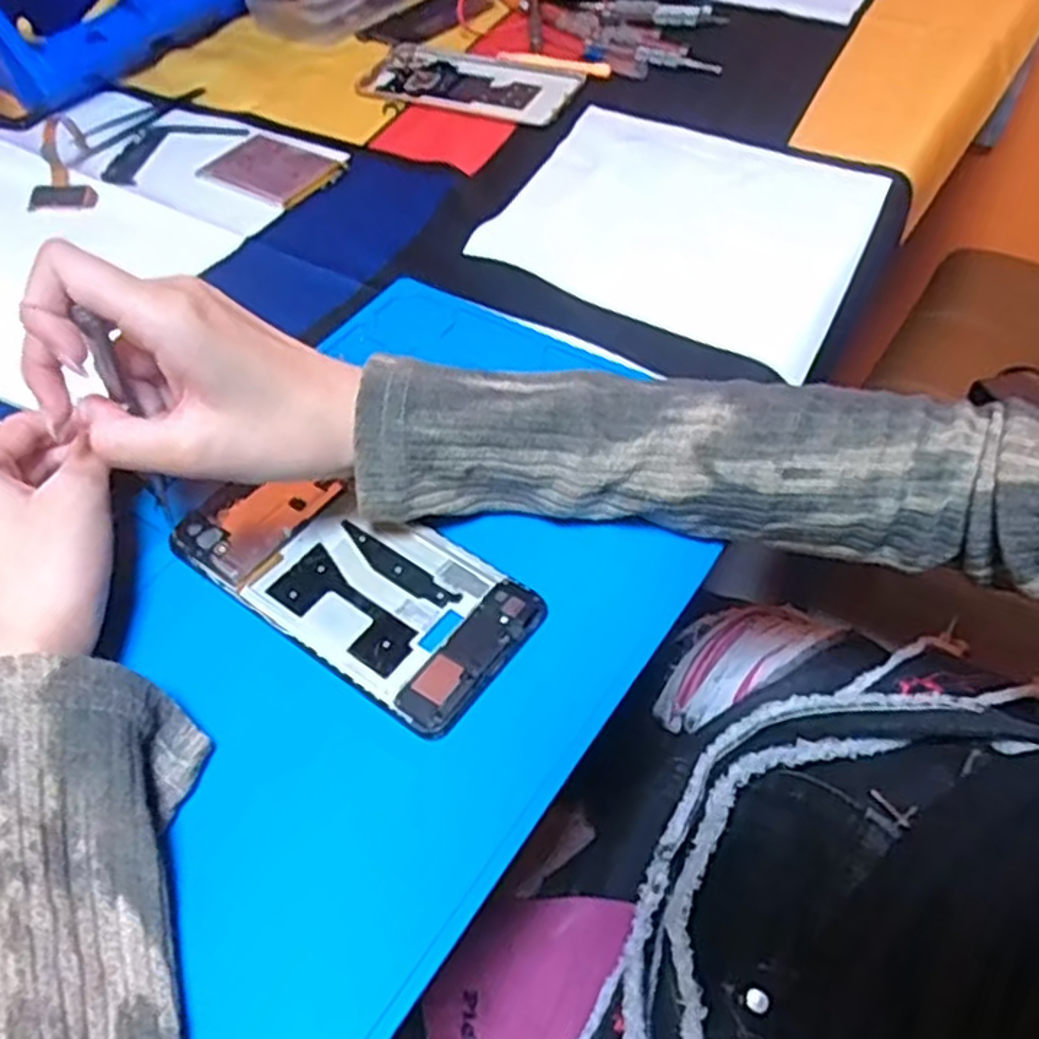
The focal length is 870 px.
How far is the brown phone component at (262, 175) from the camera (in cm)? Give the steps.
Opposite edges: (196, 176), (345, 164)
Real size across the line of sight ≈ 9.5 cm
Size in the image = √((345 − 196)² + (176 − 164)²) = 149 px
Depth = focal length × real size / size in the image = 870 × 9.5 / 149 = 55.5 cm
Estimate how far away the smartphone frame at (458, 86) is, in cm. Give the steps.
Opposite edges: (374, 67), (568, 103)
Real size across the line of sight ≈ 14.4 cm
Size in the image = √((568 − 374)² + (103 − 67)²) = 197 px
Depth = focal length × real size / size in the image = 870 × 14.4 / 197 = 63.6 cm
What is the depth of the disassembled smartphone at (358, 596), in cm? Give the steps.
Opposite edges: (224, 486), (493, 680)
Real size across the line of sight ≈ 13.3 cm
Size in the image = √((493 − 224)² + (680 − 486)²) = 332 px
Depth = focal length × real size / size in the image = 870 × 13.3 / 332 = 34.9 cm
